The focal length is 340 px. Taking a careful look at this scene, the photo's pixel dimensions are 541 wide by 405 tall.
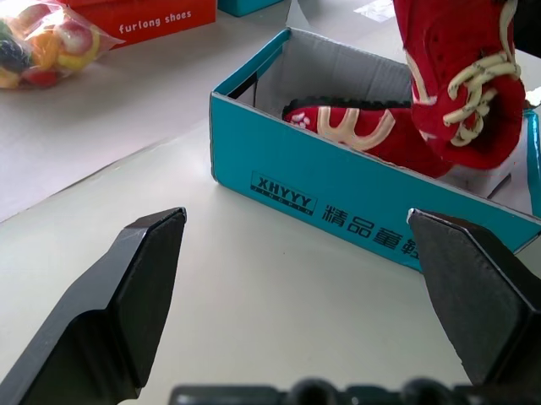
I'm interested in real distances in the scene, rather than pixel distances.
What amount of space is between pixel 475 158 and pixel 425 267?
0.133m

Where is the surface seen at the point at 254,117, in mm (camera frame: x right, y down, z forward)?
(-9, -53, 203)

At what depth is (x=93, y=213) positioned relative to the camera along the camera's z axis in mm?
242

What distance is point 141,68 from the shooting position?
0.362 metres

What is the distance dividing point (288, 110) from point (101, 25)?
9.36 inches

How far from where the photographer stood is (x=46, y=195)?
0.812 ft

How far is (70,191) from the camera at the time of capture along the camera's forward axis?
252 millimetres

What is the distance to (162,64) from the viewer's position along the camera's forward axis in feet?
1.216

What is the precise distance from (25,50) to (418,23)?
313 mm

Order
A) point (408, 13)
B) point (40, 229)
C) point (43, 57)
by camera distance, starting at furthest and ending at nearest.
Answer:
point (43, 57)
point (40, 229)
point (408, 13)

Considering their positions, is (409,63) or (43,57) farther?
(43,57)

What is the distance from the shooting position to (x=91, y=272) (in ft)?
0.222

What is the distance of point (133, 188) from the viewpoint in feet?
0.851

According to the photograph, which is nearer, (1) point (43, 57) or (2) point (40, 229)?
(2) point (40, 229)

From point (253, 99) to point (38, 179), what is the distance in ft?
0.583

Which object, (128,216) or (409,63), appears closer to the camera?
(409,63)

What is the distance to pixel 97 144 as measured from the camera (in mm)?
285

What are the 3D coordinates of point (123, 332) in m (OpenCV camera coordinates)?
(-0.028, 0.024, 0.063)

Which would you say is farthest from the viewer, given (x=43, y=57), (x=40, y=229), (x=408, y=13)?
(x=43, y=57)

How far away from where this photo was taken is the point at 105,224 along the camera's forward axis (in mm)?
237

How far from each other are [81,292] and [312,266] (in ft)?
0.595

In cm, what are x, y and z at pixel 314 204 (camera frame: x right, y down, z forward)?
(3.1, 0.0, 23.4)

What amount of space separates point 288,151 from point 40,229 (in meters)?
0.179
